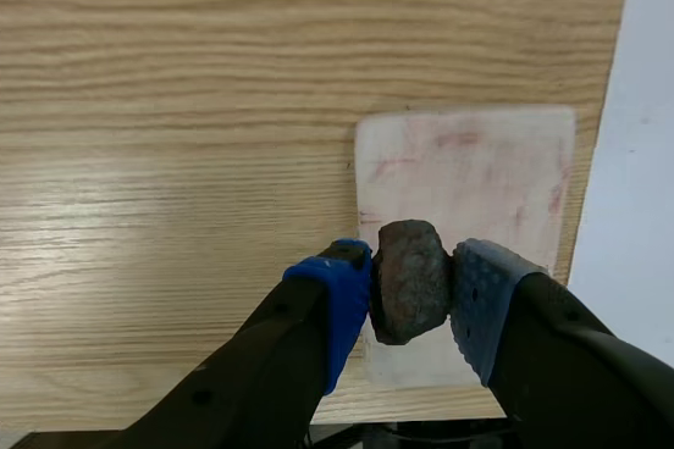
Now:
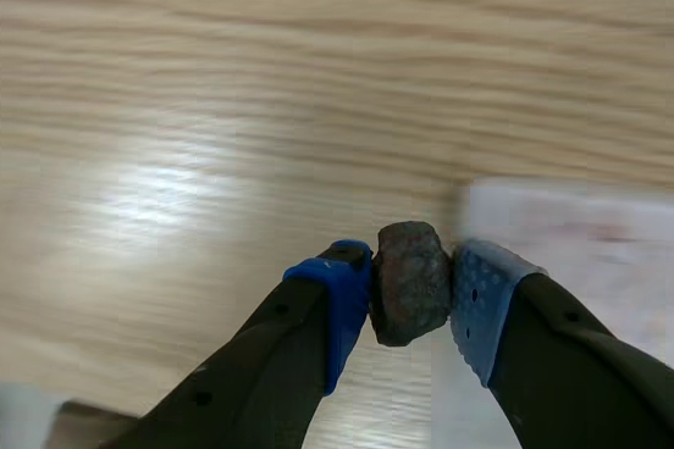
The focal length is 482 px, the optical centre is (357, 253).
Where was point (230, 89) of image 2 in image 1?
[133, 73]
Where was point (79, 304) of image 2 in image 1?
[8, 319]
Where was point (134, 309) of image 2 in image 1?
[68, 311]
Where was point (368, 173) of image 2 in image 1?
[270, 131]
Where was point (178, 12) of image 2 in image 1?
[74, 8]
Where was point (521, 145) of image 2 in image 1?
[392, 85]
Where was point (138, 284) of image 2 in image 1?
[69, 284]
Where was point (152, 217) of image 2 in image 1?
[74, 211]
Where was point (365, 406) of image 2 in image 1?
hidden
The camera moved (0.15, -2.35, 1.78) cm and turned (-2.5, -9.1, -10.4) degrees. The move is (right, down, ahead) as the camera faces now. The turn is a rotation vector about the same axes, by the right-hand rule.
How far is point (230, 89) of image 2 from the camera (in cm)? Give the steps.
Match in image 1: (133, 73)
Lens distortion: small
Without the rotation = (133, 73) rotated by (2.5, 9.1, 10.4) degrees = (253, 29)
Parallax in y = 29 − 89 = -60 px
Pixels from centre = 29 − 253 = -224 px
Depth = (focal length × move down − pixels from centre × move ahead) ÷ parallax = (482 × (-2.35) − (-224) × 1.78) ÷ (-60) = (-1132.7 − (-398.72)) ÷ (-60) = -733.98 ÷ (-60) = 12.2 cm
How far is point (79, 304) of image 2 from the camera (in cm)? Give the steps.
Match in image 1: (8, 319)
Lens distortion: small
Without the rotation = (8, 319) rotated by (2.5, 9.1, 10.4) degrees = (110, 241)
Parallax in y = 241 − 304 = -63 px
Pixels from centre = 241 − 253 = -12 px
Depth = (focal length × move down − pixels from centre × move ahead) ÷ parallax = (482 × (-2.35) − (-12) × 1.78) ÷ (-63) = (-1132.7 − (-21.36)) ÷ (-63) = -1111.34 ÷ (-63) = 17.6 cm
